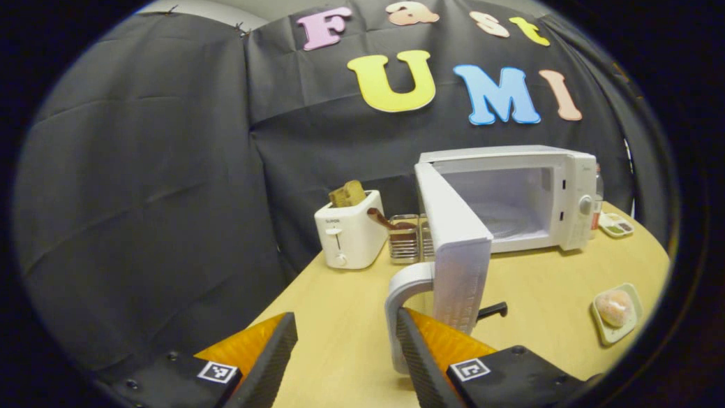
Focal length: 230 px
the open microwave door seen at (x=456, y=241) depth value = 0.11 metres
the spot at pixel (x=255, y=260) z distance from camera = 0.78 metres
the spot at pixel (x=208, y=223) depth (from camera) = 0.61 metres
the spot at pixel (x=202, y=91)–the open microwave door seen at (x=456, y=241) distance = 0.97 metres
distance camera to the spot at pixel (x=169, y=128) = 0.48 metres
viewer distance to the spot at pixel (x=250, y=209) = 0.80 metres
